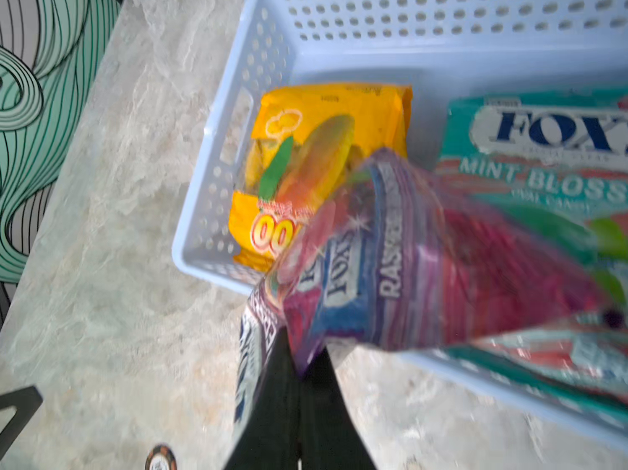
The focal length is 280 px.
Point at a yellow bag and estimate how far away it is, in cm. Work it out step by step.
Location: (320, 127)
Endpoints: (231, 210), (385, 85)
Size in pixels = √((385 − 231)² + (210 − 85)²) = 198 px
True size ≈ 16.0 cm
Distance from the camera = focal length × true size ÷ size in pixels = 280 × 16.0 ÷ 198 = 22.6 cm
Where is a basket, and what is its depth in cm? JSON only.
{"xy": [457, 32], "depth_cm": 25.3}
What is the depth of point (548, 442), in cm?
18.9
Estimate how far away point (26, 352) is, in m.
0.389
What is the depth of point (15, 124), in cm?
46.3
